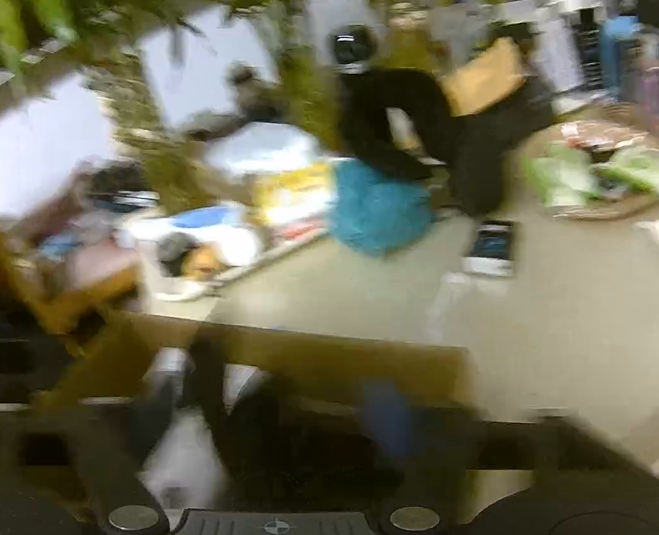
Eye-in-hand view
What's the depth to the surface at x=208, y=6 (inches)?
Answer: 41.2
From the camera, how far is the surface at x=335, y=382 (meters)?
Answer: 0.279
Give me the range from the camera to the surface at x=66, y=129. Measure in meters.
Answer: 1.040
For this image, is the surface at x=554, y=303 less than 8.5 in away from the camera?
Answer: No.
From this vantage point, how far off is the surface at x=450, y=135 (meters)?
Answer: 0.517
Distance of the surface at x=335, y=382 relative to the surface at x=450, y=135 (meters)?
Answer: 0.349
